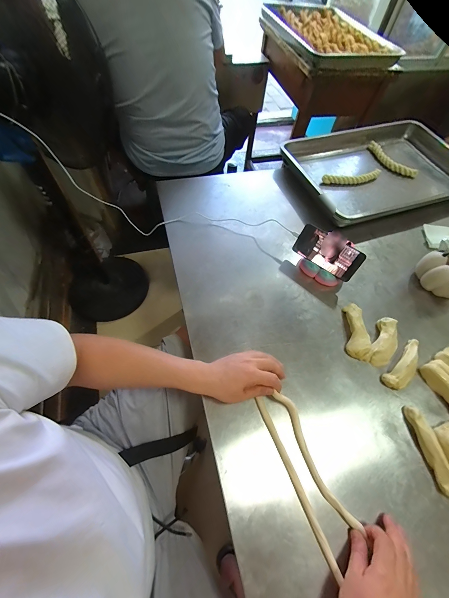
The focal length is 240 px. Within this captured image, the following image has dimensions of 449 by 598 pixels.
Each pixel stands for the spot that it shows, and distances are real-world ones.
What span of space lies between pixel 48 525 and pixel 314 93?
1.45m

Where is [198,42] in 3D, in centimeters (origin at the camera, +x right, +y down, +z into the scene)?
(-7.4, -75.2, 76.6)

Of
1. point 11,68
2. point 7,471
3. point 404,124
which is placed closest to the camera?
point 7,471

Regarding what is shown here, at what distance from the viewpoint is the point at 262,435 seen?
17.17 inches

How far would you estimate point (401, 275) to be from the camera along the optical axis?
670 mm

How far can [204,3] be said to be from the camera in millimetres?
717

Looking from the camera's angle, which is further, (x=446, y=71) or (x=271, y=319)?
(x=446, y=71)

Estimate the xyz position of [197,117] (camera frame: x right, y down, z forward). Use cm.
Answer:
(-9.5, -63.6, 90.6)

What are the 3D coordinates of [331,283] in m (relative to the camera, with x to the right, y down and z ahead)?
(0.275, -0.036, 0.623)

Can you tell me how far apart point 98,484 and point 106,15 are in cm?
96.6

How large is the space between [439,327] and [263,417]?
50.6cm

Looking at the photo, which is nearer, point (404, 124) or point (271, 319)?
point (271, 319)

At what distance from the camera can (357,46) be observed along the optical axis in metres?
1.03

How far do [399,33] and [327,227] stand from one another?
1.80 m

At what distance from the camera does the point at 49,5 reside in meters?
0.82

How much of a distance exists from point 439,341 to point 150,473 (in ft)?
2.34

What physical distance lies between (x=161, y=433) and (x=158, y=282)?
1.17m

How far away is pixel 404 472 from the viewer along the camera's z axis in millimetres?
423

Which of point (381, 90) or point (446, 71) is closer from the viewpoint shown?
point (381, 90)

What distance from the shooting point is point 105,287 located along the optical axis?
4.635 feet

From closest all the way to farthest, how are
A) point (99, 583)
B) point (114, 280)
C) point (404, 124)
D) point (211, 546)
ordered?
point (99, 583) < point (211, 546) < point (404, 124) < point (114, 280)

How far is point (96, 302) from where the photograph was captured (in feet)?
4.59

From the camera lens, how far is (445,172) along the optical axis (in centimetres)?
92.3
